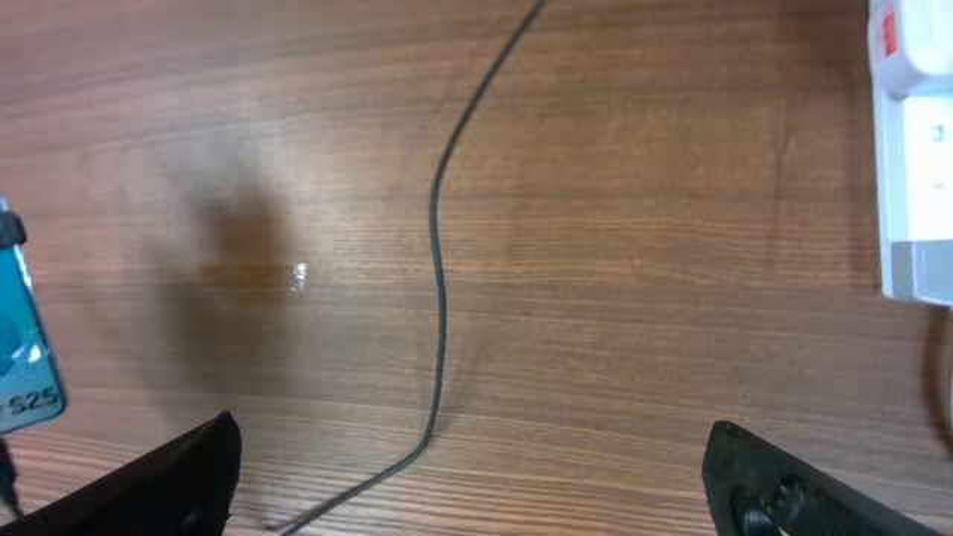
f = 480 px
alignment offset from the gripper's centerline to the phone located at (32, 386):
Left: 23 cm, then down: 9 cm
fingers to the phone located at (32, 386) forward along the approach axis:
13 cm
